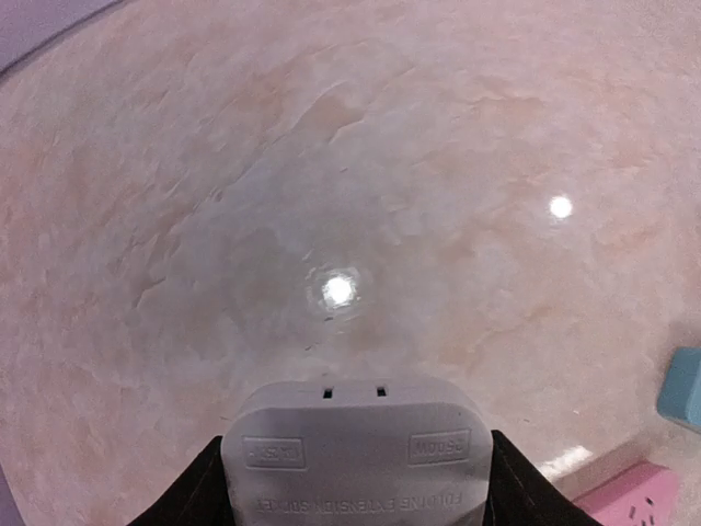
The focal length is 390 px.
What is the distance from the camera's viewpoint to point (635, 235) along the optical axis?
20.6 centimetres

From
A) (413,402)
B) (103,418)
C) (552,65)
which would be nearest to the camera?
(413,402)

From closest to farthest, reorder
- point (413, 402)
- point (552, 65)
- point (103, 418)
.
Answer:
point (413, 402) < point (103, 418) < point (552, 65)

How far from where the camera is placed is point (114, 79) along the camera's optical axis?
23.1cm

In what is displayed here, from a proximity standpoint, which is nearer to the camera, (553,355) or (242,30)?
(553,355)

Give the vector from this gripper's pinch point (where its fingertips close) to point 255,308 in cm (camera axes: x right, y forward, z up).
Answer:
(-5.3, 10.9, 2.7)

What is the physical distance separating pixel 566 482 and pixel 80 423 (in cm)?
30.8

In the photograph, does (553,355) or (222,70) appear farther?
(222,70)

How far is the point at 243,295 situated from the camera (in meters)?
0.205

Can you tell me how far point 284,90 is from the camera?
22.4 centimetres

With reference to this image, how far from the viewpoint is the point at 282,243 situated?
209mm

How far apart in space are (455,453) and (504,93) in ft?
0.736

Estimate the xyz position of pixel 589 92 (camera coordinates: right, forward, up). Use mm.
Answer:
(170, 222, 122)

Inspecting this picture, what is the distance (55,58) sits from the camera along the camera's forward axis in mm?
240

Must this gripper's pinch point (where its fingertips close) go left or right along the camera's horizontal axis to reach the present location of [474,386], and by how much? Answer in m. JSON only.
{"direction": "right", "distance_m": 0.065}

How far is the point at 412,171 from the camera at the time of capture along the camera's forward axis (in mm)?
214

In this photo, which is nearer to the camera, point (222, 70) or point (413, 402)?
point (413, 402)

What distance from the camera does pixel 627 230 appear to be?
20.7cm

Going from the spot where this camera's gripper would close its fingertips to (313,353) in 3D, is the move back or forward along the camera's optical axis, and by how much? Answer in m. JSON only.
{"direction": "forward", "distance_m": 0.105}

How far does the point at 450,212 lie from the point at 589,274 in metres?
0.095

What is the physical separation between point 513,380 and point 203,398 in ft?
0.565

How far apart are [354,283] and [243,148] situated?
0.104m

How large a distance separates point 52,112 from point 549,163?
369mm

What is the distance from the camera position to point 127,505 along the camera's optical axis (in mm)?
185

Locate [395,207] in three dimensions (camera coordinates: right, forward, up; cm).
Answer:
(2.4, 21.1, 3.1)

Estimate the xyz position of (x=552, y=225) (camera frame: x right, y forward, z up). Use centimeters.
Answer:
(11.9, 20.8, 2.3)

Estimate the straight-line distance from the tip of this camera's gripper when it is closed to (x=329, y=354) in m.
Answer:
0.106
